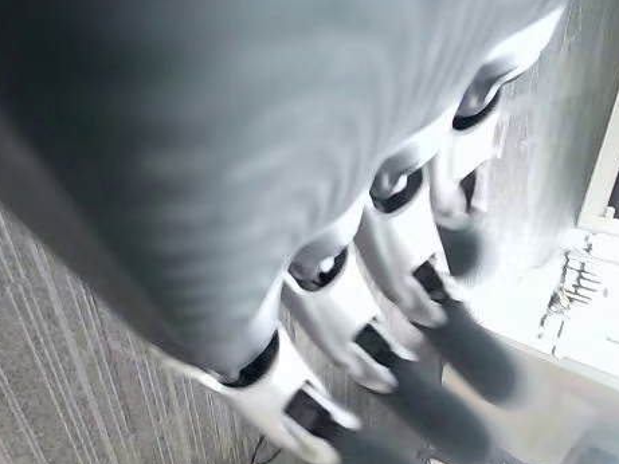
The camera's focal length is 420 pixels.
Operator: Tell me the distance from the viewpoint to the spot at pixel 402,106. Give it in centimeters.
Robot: Somewhere near 5.5 cm.
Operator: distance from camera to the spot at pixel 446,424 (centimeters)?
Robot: It's 13.0 cm away.
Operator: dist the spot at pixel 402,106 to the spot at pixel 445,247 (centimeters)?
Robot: Estimated: 6.5 cm.
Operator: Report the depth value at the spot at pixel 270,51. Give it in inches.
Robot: Roughly 1.5 in from the viewpoint.
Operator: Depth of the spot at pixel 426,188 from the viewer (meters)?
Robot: That's 0.103 m.
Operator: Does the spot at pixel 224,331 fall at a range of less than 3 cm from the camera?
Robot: no
